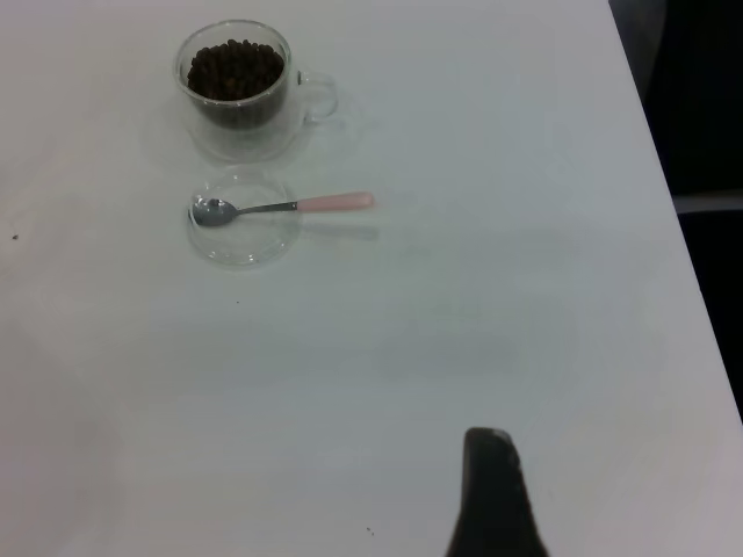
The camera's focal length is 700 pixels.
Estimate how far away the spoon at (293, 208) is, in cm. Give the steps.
Actual size ≈ 14.0 cm
Opposite edges: (192, 213), (371, 205)
Apparent size = √((371 − 192)² + (213 − 205)²) = 179 px
Depth = focal length × actual size ÷ apparent size = 700 × 14.0 ÷ 179 = 54.7 cm
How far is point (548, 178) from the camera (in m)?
0.57
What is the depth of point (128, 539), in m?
0.44
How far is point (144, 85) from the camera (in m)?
0.62
